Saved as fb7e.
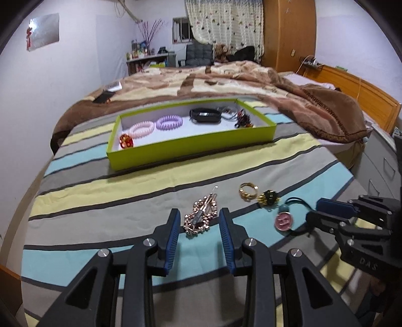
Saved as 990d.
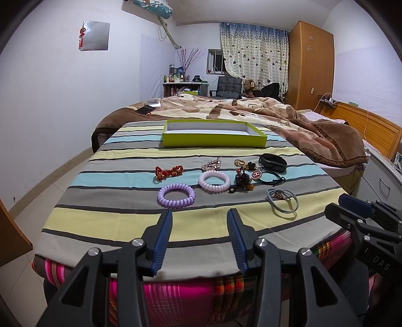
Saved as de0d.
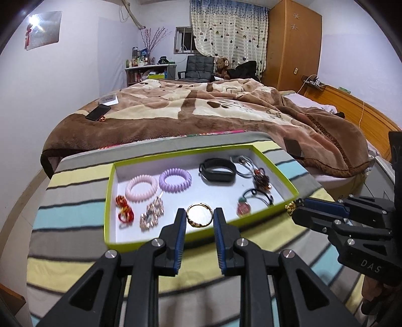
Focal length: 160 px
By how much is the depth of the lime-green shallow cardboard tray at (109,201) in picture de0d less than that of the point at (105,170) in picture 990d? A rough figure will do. 85 mm
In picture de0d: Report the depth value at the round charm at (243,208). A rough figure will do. 211 mm
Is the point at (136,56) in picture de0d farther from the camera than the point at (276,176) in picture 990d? yep
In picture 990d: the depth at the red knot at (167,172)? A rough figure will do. 265 mm
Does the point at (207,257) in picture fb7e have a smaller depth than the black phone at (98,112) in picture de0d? yep
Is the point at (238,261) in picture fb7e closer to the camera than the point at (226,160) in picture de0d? yep
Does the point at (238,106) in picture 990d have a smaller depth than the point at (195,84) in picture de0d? nope
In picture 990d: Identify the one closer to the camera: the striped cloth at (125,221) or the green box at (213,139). the striped cloth
